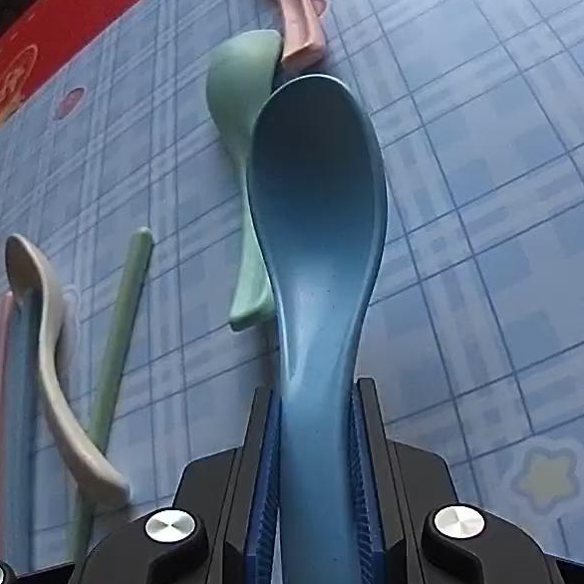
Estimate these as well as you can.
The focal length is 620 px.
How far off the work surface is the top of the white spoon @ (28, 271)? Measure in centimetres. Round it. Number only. 2
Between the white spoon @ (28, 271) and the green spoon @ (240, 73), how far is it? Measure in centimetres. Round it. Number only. 13
